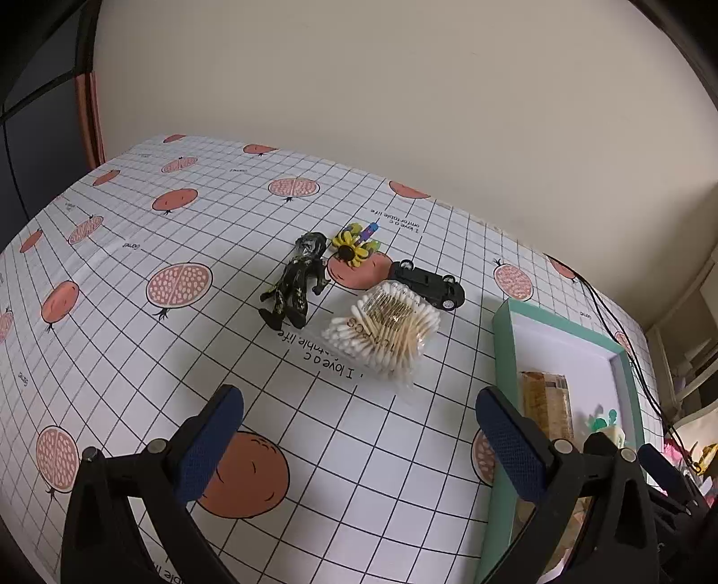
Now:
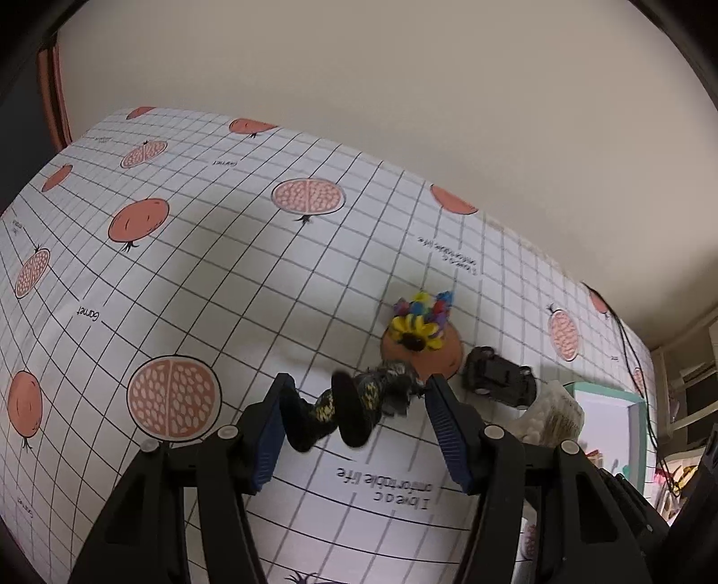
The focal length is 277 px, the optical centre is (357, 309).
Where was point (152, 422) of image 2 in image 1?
[160, 298]
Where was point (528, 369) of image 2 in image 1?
[453, 279]
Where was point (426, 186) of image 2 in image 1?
[385, 181]
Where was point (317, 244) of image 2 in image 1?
[294, 211]
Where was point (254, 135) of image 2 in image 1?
[260, 154]
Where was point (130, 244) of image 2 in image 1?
[168, 211]
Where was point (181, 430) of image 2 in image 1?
[179, 301]
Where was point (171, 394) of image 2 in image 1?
[179, 282]
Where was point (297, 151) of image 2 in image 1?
[290, 163]
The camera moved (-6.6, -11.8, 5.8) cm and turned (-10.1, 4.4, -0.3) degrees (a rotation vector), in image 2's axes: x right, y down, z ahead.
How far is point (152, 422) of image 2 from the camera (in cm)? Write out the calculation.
Match in image 1: (160, 298)
Lens distortion: too large to triangulate
Estimated depth ~ 12.9 cm
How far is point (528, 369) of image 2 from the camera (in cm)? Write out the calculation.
Match in image 1: (453, 279)
Lens distortion: too large to triangulate
Estimated depth ~ 18.8 cm
